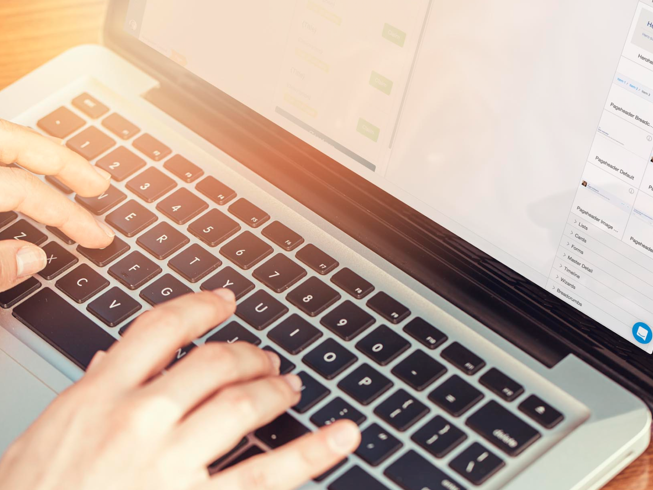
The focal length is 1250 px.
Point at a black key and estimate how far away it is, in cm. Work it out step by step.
Position in the image: (63, 326)
Edge pixels: (24, 301), (104, 350)
Size in the image = sqrt((104 - 24)**2 + (350 - 301)**2) = 94 px
Real size ~ 4.3 cm
Depth = focal length * real size / size in the image = 1250 * 4.3 / 94 = 57.2 cm
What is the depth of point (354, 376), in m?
0.542
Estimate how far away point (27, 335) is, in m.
0.575
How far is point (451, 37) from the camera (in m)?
0.553
